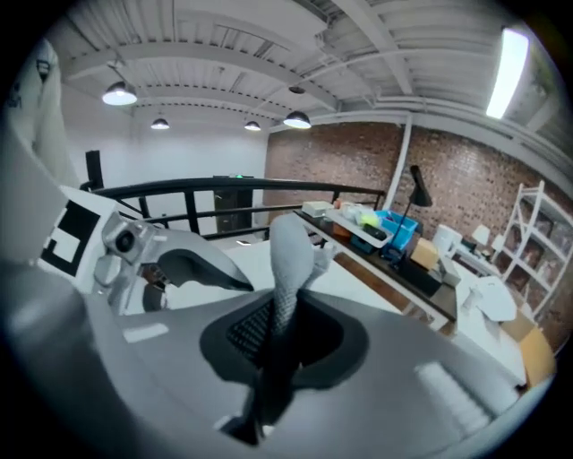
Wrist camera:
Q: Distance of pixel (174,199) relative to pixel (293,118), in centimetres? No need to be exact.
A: around 496 cm
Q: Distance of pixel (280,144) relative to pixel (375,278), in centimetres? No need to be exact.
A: around 519 cm
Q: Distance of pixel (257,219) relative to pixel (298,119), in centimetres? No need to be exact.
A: around 345 cm
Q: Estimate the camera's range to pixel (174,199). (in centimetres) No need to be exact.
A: around 409 cm
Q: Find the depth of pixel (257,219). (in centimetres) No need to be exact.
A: around 472 cm
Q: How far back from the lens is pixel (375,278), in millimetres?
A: around 1611 mm
